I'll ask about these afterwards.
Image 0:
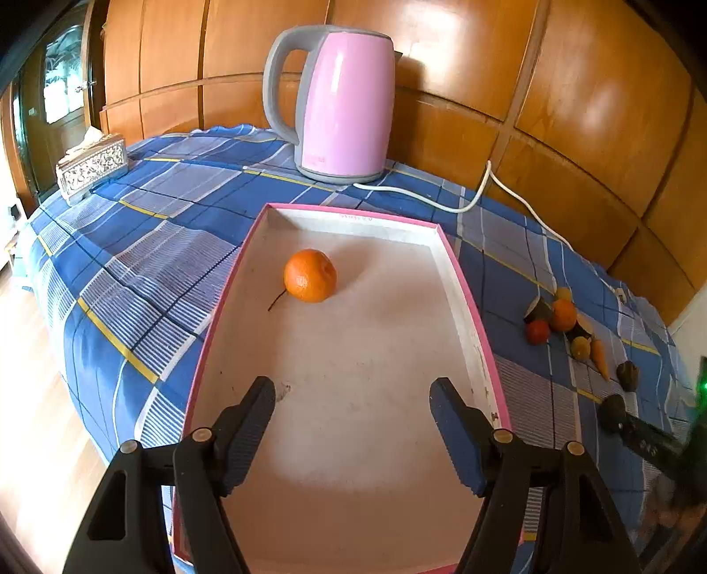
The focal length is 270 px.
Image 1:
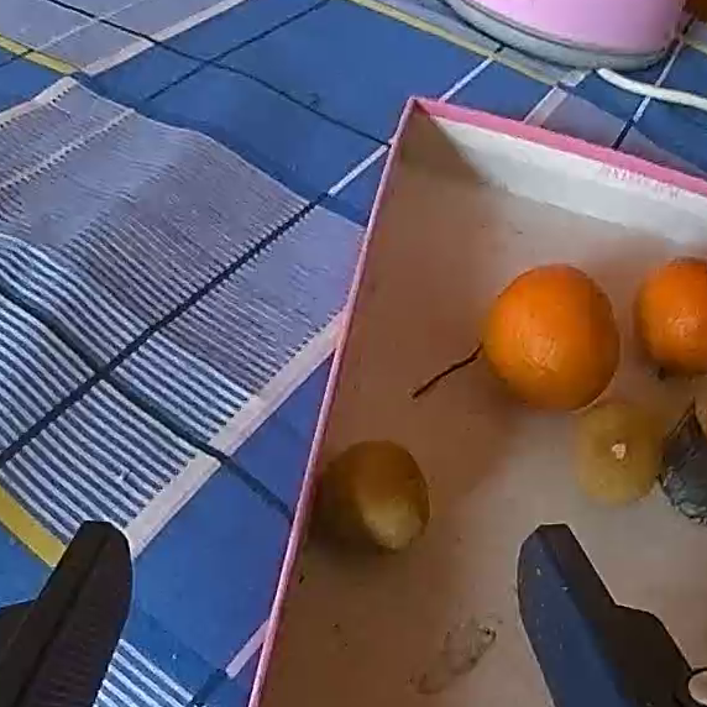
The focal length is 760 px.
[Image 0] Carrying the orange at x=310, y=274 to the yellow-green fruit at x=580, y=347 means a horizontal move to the right in the frame.
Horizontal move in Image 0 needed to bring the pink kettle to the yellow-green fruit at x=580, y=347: right.
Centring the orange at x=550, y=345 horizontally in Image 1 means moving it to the left.
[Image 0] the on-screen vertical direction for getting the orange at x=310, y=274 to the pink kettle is up
